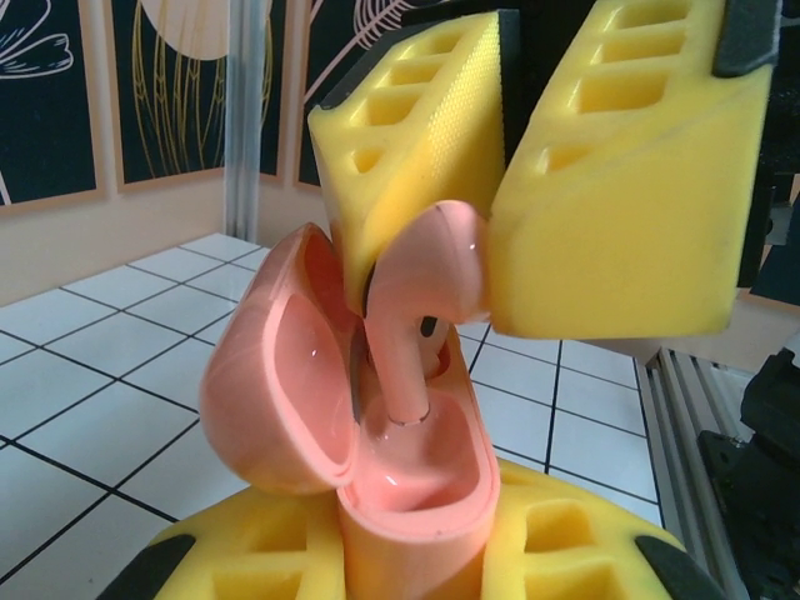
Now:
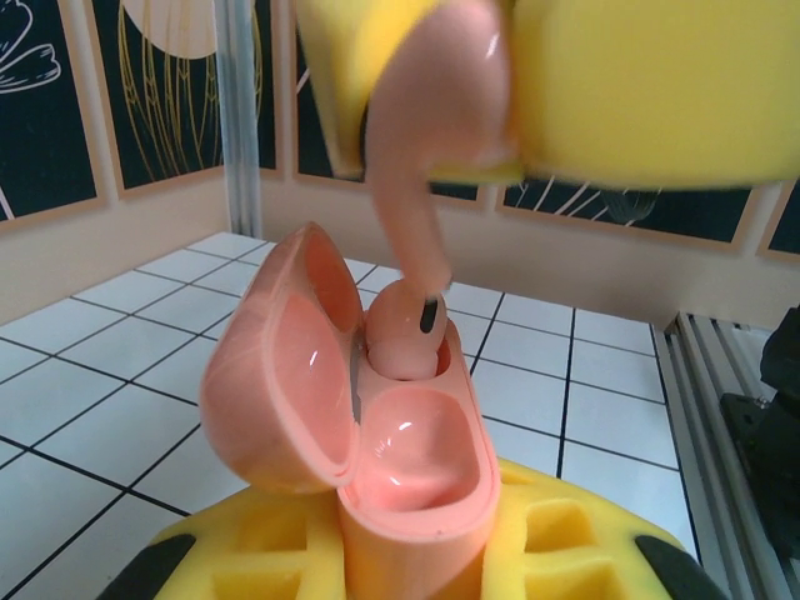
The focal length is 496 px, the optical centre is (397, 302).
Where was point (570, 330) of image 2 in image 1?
[557, 358]
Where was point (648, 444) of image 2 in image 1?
[628, 475]
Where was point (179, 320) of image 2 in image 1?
[170, 320]
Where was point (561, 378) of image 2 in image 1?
[547, 404]
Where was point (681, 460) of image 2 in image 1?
[660, 493]
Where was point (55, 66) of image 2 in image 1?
[68, 56]
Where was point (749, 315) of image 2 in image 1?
[727, 356]
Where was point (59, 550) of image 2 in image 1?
[39, 549]
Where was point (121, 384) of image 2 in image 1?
[109, 381]
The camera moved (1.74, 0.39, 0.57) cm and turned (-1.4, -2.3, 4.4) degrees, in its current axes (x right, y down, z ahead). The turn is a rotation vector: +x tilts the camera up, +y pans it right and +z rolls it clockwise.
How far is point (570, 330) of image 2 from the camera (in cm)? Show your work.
In image 1: (557, 358)
Lens distortion: small
Without the rotation = (557, 358) rotated by (1.4, 2.3, -4.4) degrees = (582, 333)
Parallax in x = 582 - 570 = 12 px
Pixels from centre = 582 - 397 = 185 px
Depth = (focal length * move right - pixels from centre * move ahead) / parallax = (496 * 1.74 - 185 * 0.57) / 12 = (863.04 - 105.45) / 12 = 757.59 / 12 = 63.1 cm
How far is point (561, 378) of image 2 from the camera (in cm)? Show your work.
In image 1: (547, 404)
Lens distortion: small
Without the rotation = (547, 404) rotated by (1.4, 2.3, -4.4) degrees = (575, 380)
Parallax in x = 575 - 561 = 14 px
Pixels from centre = 575 - 397 = 178 px
Depth = (focal length * move right - pixels from centre * move ahead) / parallax = (496 * 1.74 - 178 * 0.57) / 14 = (863.04 - 101.46) / 14 = 761.58 / 14 = 54.4 cm
